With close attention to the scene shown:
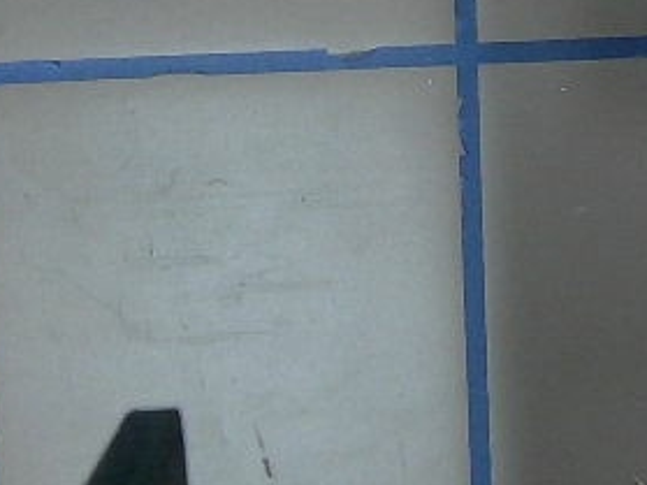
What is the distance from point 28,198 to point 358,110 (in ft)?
0.527

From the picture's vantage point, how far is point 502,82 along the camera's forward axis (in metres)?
0.487

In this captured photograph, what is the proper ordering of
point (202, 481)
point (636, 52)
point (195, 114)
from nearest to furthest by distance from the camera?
point (636, 52) < point (195, 114) < point (202, 481)

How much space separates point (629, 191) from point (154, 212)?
221mm

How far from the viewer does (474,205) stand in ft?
1.637

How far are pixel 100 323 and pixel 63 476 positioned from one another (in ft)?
0.259

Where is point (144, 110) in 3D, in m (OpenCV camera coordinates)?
(-0.082, -0.062, 0.510)

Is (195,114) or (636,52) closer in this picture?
(636,52)

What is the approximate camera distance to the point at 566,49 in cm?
48.0

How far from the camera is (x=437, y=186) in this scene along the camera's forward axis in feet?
1.638

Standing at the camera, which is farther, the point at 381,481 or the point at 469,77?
the point at 381,481

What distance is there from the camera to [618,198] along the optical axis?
490 millimetres

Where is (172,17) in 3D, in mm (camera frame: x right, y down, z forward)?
(-69, -103, 500)

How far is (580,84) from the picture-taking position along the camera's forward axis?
48.2 cm

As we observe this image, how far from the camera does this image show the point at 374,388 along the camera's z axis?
0.522 meters

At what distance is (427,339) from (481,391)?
35mm

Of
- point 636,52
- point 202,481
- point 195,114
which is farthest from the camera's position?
point 202,481

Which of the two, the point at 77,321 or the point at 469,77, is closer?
the point at 469,77

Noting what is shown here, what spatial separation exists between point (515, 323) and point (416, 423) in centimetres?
6.8

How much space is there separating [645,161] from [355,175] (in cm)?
13.4

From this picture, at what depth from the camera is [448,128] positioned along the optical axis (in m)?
0.494

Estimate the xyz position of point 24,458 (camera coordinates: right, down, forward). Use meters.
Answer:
(-0.143, 0.103, 0.550)

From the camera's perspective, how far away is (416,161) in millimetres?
498
